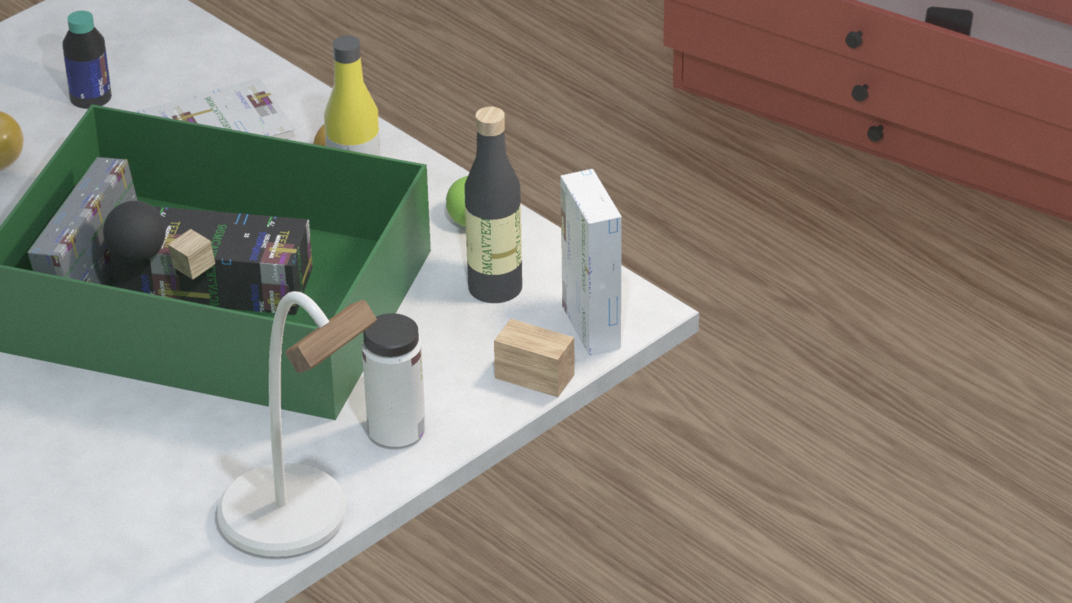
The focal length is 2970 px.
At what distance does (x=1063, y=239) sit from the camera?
15.787ft

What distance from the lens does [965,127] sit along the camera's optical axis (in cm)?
475.2

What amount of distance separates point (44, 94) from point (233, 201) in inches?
13.81

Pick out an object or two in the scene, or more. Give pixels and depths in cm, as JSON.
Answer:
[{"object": "box", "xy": [240, 257], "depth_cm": 320.2}, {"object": "ball", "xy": [134, 231], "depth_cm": 315.4}]

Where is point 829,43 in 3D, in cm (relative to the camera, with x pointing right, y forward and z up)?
(47.0, 476.3, 41.4)

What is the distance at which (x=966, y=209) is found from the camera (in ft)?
16.009

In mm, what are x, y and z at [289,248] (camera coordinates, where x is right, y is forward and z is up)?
(-266, 3213, 58)

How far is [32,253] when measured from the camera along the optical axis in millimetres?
3164

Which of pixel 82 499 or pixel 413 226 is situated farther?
pixel 413 226

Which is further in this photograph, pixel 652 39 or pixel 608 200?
pixel 652 39

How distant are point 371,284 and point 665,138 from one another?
1.967 m

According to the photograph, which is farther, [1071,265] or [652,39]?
[652,39]

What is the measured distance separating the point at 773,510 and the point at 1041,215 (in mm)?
849

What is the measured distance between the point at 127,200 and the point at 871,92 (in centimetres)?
183.4

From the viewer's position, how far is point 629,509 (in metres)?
4.331

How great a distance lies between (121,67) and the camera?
361.4cm

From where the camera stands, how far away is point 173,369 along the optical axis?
10.272 ft

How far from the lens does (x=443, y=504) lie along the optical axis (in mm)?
4345
